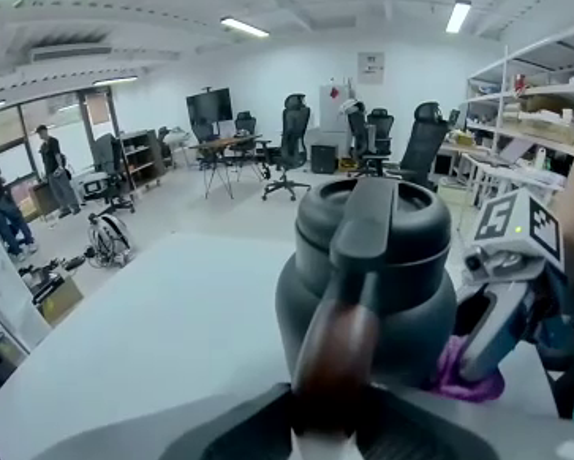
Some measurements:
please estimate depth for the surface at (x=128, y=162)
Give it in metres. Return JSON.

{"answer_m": 3.82}

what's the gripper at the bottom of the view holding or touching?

the handle of a dark kettle-like pot

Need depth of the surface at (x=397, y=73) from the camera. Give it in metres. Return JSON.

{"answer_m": 3.68}

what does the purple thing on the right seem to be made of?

soft fabric

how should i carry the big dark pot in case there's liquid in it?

keep it upright and move slowly

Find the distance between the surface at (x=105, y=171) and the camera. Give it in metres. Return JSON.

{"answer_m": 3.23}

